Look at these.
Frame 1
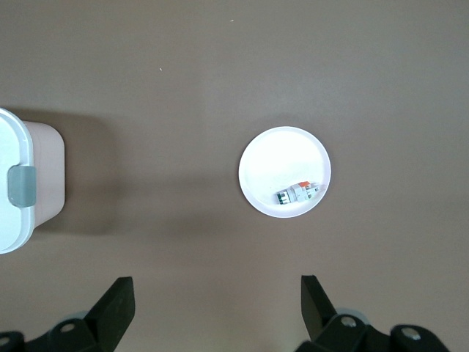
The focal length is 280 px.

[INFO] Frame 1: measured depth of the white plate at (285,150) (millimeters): 576
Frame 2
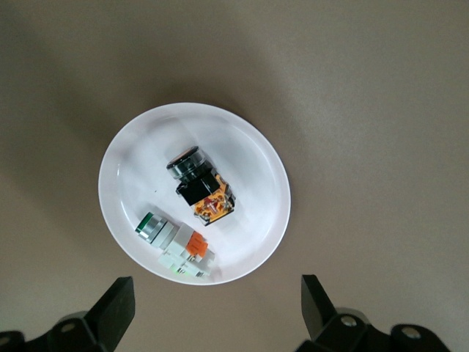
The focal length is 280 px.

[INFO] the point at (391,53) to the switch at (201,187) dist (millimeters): 195
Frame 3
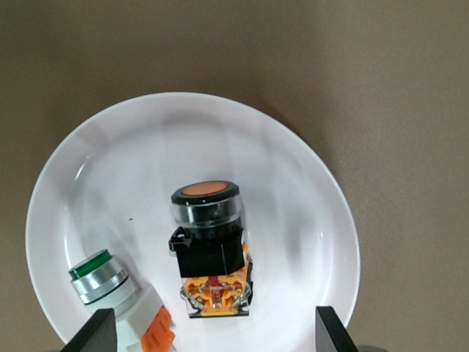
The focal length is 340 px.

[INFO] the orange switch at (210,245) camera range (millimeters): 164
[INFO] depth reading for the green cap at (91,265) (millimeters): 180
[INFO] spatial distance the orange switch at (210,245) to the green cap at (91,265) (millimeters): 68
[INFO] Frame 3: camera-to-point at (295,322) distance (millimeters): 195
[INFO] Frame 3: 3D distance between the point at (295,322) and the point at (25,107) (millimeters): 202
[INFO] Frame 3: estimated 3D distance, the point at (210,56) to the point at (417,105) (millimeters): 109
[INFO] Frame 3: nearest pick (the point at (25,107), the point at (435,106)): point at (435,106)
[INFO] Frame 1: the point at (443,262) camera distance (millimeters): 611
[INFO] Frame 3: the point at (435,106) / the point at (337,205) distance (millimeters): 69
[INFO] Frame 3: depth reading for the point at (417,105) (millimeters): 170
